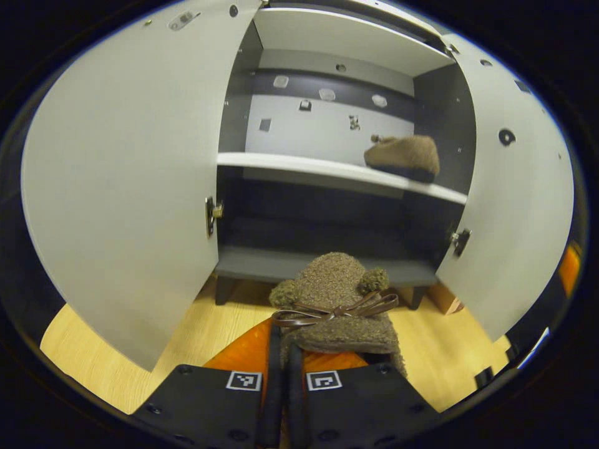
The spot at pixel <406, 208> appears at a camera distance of 56.8 cm.
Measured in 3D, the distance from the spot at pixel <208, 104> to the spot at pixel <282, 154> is 38.4 cm.
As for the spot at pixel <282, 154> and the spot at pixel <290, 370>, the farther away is the spot at pixel <282, 154>.
